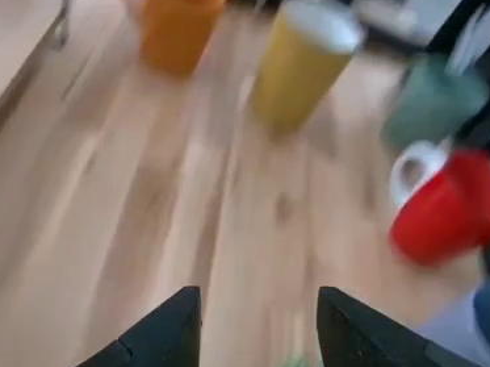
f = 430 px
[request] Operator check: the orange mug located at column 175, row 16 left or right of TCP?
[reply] left
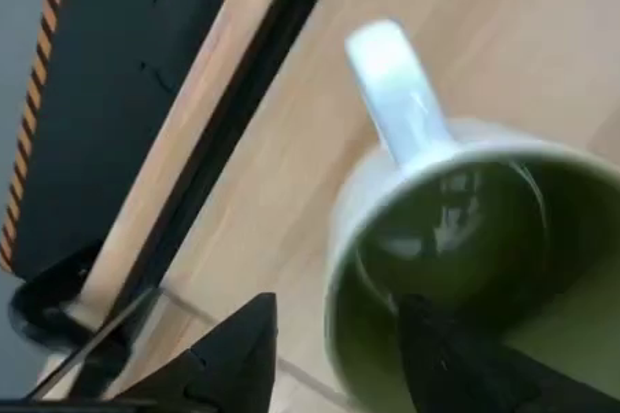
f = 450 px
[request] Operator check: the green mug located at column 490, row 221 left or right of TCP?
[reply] right
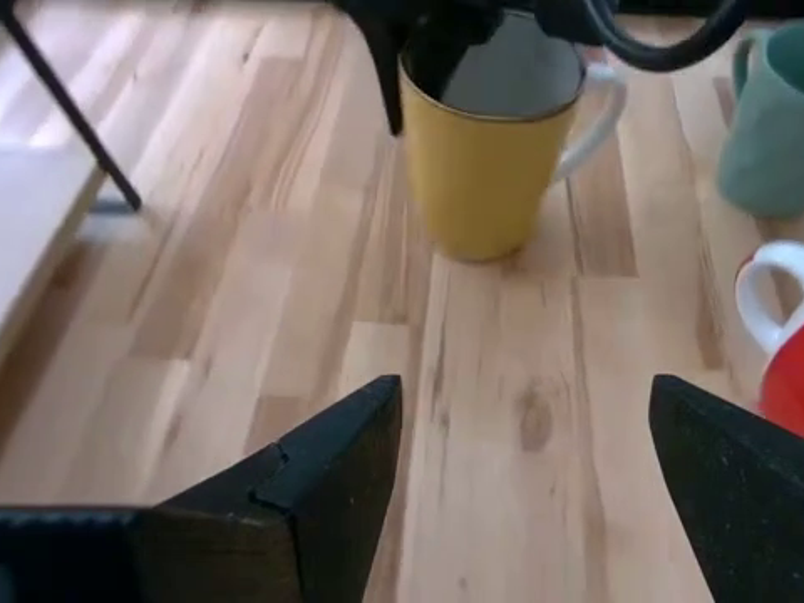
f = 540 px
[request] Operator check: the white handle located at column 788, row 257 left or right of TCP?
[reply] right
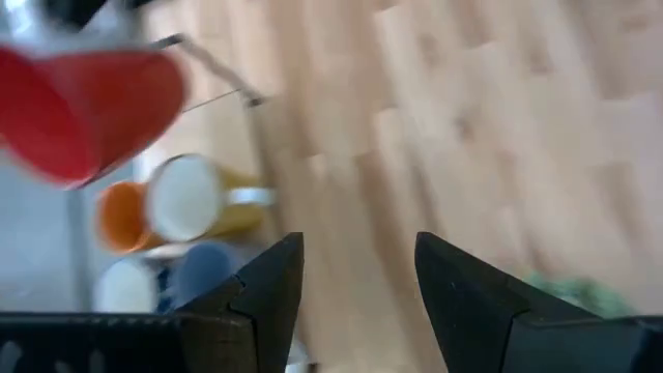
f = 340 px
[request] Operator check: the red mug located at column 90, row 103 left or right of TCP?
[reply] left
